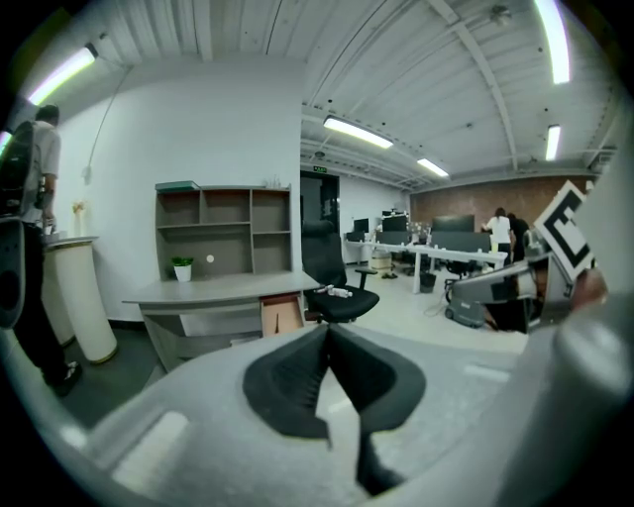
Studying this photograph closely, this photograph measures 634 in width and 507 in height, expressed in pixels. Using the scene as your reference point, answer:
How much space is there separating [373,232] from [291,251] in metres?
2.504

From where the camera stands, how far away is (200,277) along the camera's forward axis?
2.609ft

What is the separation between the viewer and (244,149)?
33.63 inches

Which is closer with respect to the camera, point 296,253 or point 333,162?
point 296,253

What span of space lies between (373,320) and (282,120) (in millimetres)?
2093

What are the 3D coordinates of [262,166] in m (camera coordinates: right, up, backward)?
(-0.426, 0.584, -0.923)

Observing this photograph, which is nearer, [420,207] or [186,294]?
[186,294]

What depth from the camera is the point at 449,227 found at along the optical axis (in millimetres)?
1655

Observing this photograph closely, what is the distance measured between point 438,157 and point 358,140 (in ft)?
6.602

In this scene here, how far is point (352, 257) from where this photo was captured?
405.9 centimetres

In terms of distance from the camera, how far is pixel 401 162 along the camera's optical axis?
309.6cm

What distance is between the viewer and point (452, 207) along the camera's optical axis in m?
3.463

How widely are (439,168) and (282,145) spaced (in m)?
3.355

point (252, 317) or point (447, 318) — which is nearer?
point (252, 317)

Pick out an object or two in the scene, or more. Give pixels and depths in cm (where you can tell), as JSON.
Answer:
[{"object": "drawer", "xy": [281, 313], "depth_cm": 69.8}, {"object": "standing person", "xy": [35, 247]}]

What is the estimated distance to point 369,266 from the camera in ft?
10.125

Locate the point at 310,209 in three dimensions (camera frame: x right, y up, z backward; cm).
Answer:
(-34.3, 112.8, -403.3)

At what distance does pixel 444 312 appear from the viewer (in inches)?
58.17
